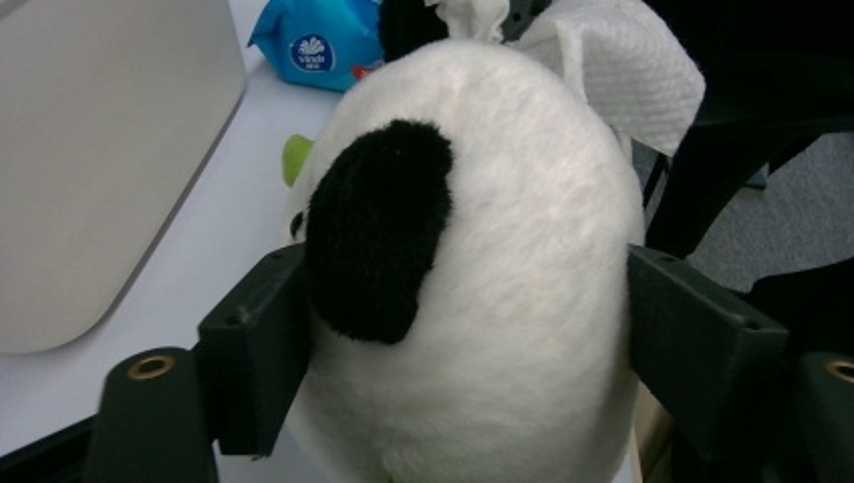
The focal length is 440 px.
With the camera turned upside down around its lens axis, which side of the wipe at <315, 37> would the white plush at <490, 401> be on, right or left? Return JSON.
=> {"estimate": "left"}
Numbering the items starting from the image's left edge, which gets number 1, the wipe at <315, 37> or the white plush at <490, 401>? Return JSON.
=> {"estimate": "the wipe"}
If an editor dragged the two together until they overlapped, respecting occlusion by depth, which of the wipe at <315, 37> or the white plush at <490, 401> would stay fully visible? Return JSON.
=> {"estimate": "the white plush"}
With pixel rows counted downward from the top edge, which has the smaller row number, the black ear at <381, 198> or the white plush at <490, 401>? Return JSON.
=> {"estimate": "the black ear"}
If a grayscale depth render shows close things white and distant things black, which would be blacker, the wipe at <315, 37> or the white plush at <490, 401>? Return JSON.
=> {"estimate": "the wipe"}
